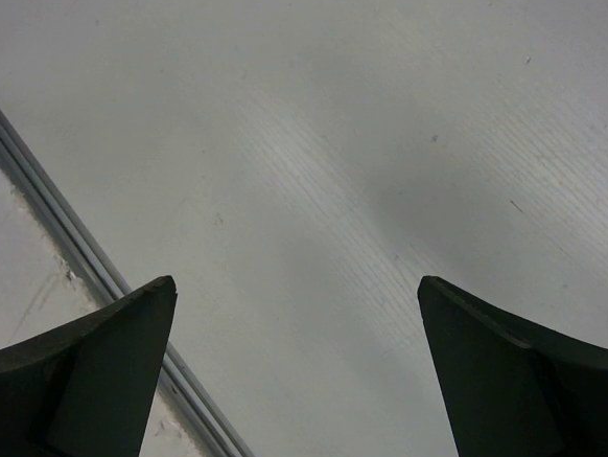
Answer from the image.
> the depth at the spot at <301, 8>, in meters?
0.277
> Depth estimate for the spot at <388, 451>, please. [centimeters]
28.5
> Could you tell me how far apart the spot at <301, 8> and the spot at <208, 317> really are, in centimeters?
24.2
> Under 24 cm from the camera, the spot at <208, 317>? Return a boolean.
false
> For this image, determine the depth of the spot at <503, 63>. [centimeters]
23.3
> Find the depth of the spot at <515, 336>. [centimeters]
8.9
